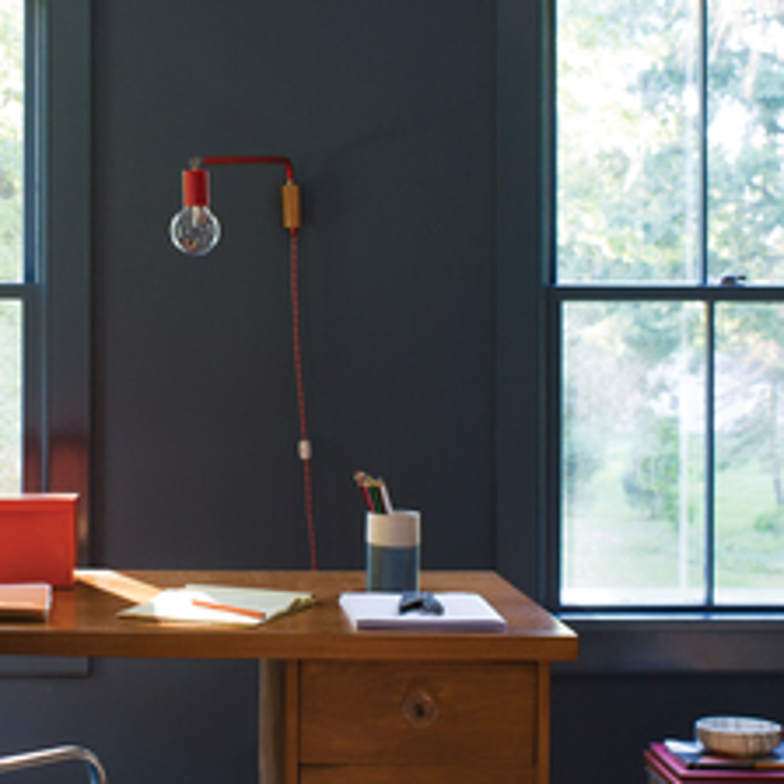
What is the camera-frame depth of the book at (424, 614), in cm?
221.2
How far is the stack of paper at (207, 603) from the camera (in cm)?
234.8
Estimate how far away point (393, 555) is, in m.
2.48
